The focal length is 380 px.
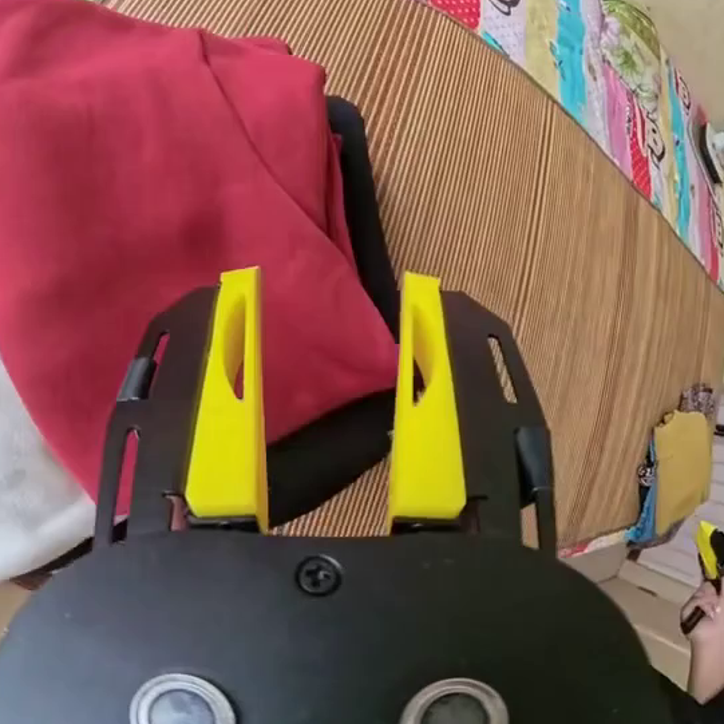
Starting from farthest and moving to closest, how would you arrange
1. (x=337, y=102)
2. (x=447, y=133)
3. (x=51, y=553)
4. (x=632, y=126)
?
(x=632, y=126) → (x=447, y=133) → (x=337, y=102) → (x=51, y=553)

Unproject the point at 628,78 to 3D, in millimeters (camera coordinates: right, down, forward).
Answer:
(695, -656, 625)

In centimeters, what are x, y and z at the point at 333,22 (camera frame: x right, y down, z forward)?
(-2.7, -39.6, 32.4)

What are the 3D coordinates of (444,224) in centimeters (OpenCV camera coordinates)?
(10.2, -16.2, 42.6)

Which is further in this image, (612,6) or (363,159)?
(612,6)

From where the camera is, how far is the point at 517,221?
0.48m

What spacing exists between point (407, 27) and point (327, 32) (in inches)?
5.04

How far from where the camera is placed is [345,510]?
0.44 m

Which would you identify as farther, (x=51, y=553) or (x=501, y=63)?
(x=501, y=63)

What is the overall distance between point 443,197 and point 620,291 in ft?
1.48

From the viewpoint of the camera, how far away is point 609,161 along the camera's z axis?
587 mm

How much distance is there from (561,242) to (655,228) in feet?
1.36

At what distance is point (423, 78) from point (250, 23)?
8.97 inches

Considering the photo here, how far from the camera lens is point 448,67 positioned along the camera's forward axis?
1.308ft

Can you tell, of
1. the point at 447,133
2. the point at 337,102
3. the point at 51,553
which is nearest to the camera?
the point at 51,553

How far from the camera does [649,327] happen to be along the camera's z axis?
2.288 ft

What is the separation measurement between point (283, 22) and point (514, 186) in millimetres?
376

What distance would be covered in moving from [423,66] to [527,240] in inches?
11.08

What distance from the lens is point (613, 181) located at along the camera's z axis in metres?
0.59

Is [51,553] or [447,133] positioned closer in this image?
[51,553]

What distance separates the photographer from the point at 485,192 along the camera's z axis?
44.7 centimetres

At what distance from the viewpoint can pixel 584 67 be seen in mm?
546

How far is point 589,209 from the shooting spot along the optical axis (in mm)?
558
